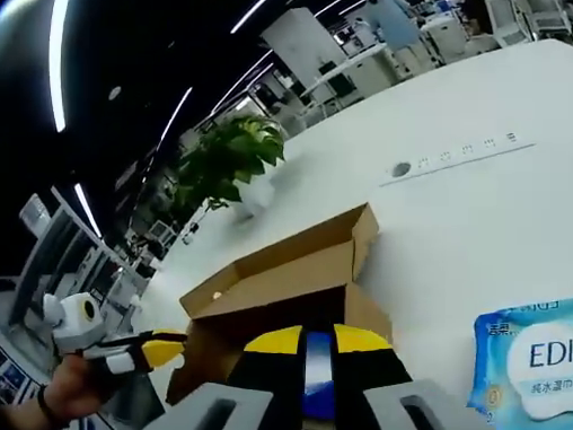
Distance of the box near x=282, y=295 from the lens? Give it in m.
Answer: ~0.240 m
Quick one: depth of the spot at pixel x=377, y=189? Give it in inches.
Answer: ~15.5 in
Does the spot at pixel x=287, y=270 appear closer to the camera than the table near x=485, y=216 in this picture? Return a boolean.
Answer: false
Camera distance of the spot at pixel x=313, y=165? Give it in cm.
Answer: ~68.5 cm
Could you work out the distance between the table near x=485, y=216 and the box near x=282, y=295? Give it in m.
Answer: ~0.252 m
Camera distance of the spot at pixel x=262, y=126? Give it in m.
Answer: ~0.649 m
